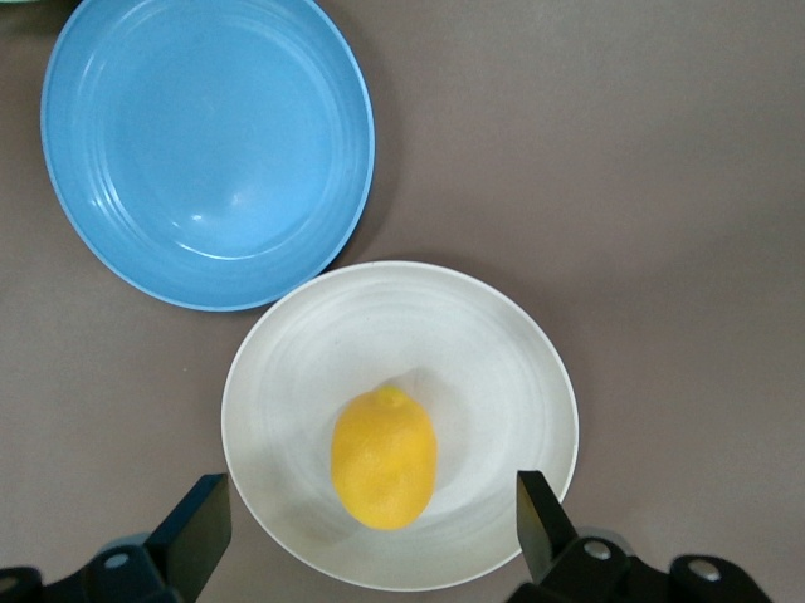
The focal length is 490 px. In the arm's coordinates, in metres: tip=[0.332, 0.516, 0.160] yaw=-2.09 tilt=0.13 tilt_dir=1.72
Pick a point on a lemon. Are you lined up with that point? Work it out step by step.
Lemon: at (384, 456)
Spot straight below the gripper: (411, 349)
Error right in the image ~ -0.010 m
Error up in the image ~ -0.043 m
Image right, in the arm's axes = (cos(yaw), sin(yaw)) = (cos(-2.09), sin(-2.09)) = (-0.496, -0.868)
Image up, in the arm's axes = (-sin(yaw), cos(yaw)) = (0.868, -0.496)
Move = error right * image right + error up * image up = -0.010 * (-0.496, -0.868) + (-0.043) * (0.868, -0.496) = (-0.032, 0.030) m
New position = tip + move = (0.332, 0.516) + (-0.032, 0.030) = (0.300, 0.546) m
Length of the move = sqrt((-0.032)**2 + 0.030**2) = 0.044 m
Lined up (within 0.02 m)? 0.044 >= 0.02, so no
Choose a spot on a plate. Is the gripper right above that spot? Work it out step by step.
Plate: at (503, 364)
Spot straight below the gripper: (411, 349)
Error right in the image ~ 0.057 m
Error up in the image ~ -0.005 m
Image right, in the arm's axes = (cos(yaw), sin(yaw)) = (cos(-2.09), sin(-2.09)) = (-0.496, -0.868)
Image up, in the arm's axes = (-sin(yaw), cos(yaw)) = (0.868, -0.496)
Move = error right * image right + error up * image up = 0.057 * (-0.496, -0.868) + (-0.005) * (0.868, -0.496) = (-0.033, -0.047) m
New position = tip + move = (0.332, 0.516) + (-0.033, -0.047) = (0.299, 0.469) m
Length of the move = sqrt((-0.033)**2 + (-0.047)**2) = 0.057 m
Lined up (within 0.02 m)? 0.057 >= 0.02, so no
